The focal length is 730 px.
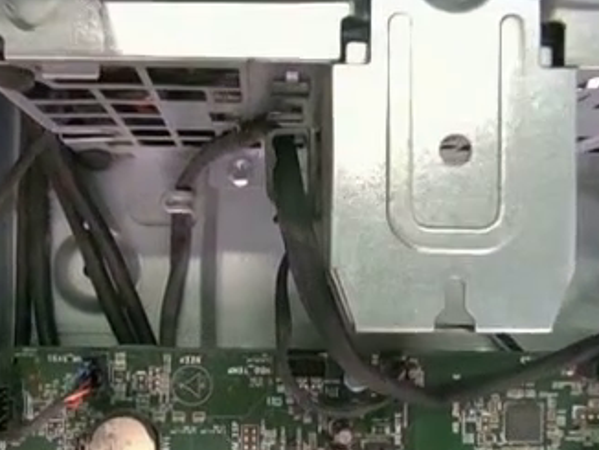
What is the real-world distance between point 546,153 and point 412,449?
11.3cm

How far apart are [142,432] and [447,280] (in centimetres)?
11.5

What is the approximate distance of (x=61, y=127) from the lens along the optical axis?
0.206 metres

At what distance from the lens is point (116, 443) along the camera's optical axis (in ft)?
0.697

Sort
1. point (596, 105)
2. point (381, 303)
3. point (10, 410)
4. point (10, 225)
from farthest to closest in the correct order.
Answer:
point (10, 225) → point (10, 410) → point (596, 105) → point (381, 303)

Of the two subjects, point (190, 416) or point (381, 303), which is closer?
point (381, 303)

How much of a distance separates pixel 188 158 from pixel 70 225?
4.4 centimetres

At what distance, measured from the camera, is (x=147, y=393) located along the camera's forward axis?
0.221m

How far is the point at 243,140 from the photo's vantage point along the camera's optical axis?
0.684ft

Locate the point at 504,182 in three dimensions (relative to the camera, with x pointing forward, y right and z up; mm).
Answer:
(148, 40, 8)

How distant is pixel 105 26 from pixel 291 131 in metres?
0.045

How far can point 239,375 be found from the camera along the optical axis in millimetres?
223

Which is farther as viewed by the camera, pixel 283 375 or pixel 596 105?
pixel 283 375

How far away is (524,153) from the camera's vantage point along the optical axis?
0.149 m

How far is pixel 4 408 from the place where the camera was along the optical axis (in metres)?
0.211

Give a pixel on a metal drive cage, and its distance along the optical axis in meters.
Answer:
(456,129), 0.149 meters

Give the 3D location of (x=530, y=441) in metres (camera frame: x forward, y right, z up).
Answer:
(0.226, 0.072, -0.068)

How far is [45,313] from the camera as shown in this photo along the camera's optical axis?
234 mm
